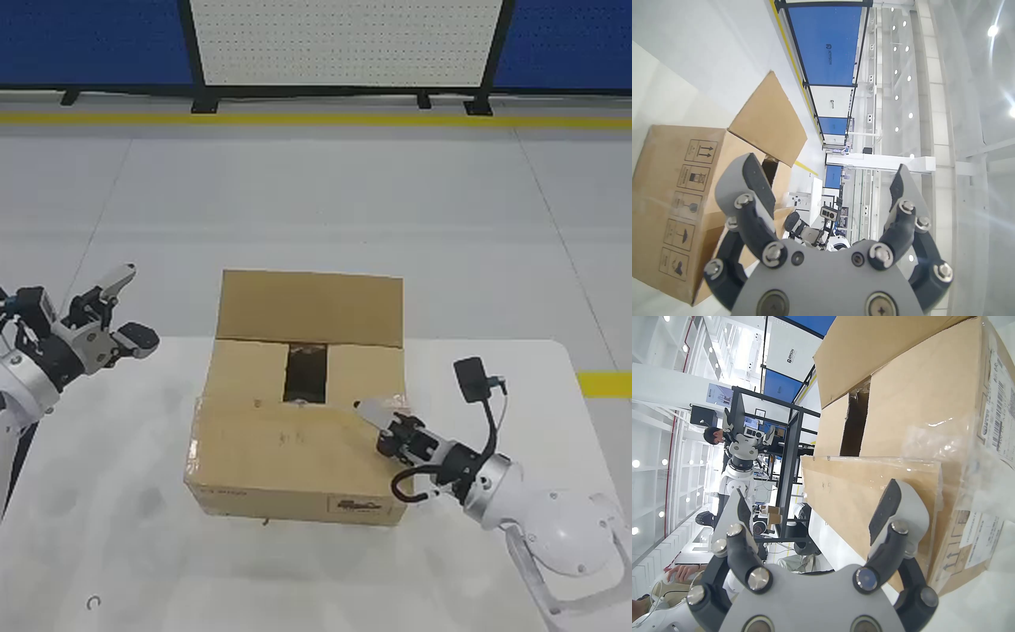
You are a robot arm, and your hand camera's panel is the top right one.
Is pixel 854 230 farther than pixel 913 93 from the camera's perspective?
Yes

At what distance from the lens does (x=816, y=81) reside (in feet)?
9.617

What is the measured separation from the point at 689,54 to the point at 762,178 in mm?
1231

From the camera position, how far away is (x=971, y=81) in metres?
3.492

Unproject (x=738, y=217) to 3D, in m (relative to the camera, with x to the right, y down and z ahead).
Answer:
(-0.045, 0.030, 0.071)

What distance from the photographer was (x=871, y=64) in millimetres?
6462

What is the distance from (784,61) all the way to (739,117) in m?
2.367

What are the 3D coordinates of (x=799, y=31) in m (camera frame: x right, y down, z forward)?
(-0.409, -1.810, 1.958)

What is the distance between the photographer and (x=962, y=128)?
12.521 ft

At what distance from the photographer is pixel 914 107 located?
5.200m

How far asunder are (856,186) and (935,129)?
4.126 meters

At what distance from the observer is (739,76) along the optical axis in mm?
1236

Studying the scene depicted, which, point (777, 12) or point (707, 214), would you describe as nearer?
point (707, 214)

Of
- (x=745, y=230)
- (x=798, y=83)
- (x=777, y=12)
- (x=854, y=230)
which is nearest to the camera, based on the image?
(x=745, y=230)

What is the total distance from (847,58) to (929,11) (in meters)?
5.658

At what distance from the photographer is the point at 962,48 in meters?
3.624

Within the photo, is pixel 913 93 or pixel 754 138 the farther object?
pixel 913 93

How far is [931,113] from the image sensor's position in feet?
14.124

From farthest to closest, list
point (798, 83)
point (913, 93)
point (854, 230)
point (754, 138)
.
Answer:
point (854, 230)
point (913, 93)
point (798, 83)
point (754, 138)

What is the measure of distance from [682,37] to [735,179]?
1.242 meters

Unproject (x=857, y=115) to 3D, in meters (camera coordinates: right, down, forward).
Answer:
(1.385, -1.952, 6.503)

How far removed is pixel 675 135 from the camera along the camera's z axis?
208 mm

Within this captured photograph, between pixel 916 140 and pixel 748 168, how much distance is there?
595.3cm
